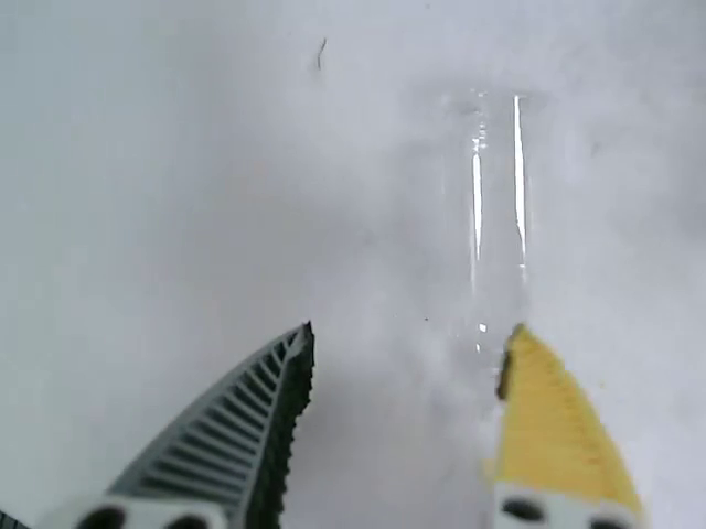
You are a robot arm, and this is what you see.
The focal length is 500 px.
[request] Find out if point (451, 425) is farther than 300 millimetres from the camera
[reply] no
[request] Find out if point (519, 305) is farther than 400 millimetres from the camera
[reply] no
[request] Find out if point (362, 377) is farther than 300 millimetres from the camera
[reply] no
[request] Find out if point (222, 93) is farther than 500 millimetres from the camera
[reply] no
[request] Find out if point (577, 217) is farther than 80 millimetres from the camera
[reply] yes
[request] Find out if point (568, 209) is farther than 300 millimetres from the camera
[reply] no
